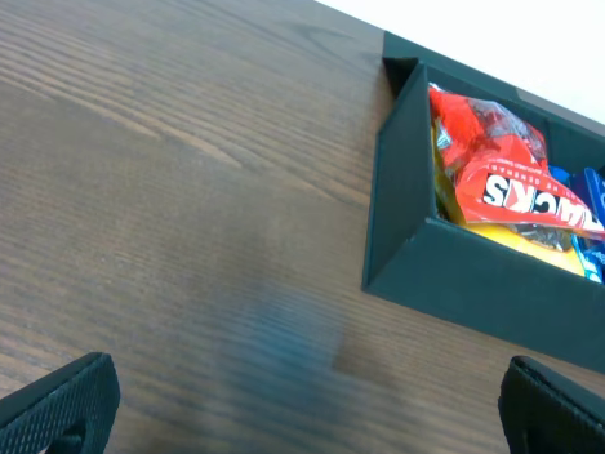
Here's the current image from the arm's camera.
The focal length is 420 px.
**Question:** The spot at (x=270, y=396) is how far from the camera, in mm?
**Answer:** Depth: 210mm.

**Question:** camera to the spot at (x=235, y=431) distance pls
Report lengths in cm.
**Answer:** Roughly 19.5cm.

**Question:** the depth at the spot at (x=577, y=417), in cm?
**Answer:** I'd estimate 6.8cm.

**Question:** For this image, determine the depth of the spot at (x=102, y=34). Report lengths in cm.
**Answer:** 34.9cm from the camera.

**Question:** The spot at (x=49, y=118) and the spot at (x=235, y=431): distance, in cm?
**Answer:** Approximately 23.0cm.

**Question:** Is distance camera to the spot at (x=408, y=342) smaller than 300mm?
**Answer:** Yes

